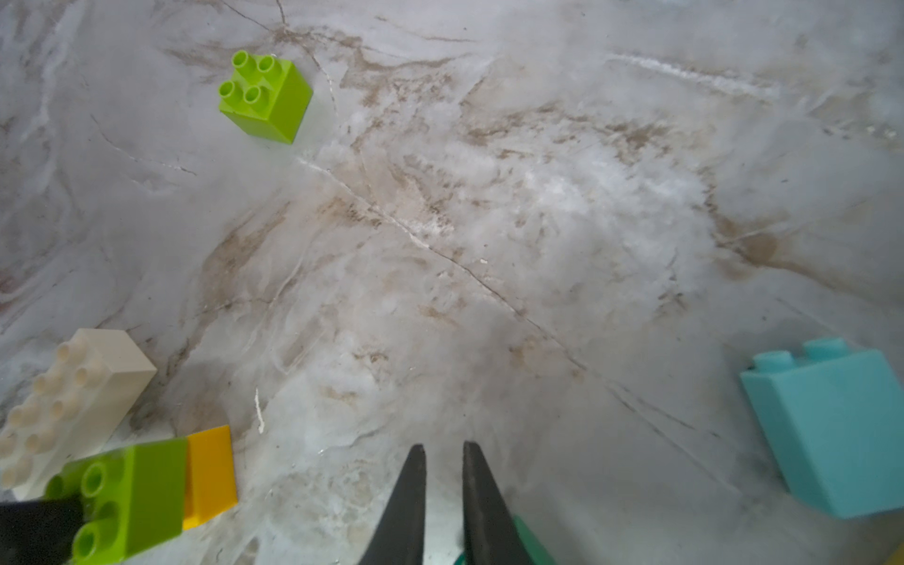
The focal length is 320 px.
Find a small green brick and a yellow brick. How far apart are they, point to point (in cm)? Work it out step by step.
Small green brick: pixel (265, 97), depth ≈ 15.2 cm
Yellow brick: pixel (212, 497), depth ≈ 12.9 cm
Gap in the image plane ≈ 16.5 cm
Depth gap = 15.2 − 12.9 = 2.3 cm
Distance = √(gap in the image plane² + depth gap²) = √(16.5² + 2.3²) = 16.7 cm
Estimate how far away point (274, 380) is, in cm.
14.6
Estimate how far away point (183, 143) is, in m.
0.18
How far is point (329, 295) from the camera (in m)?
0.15
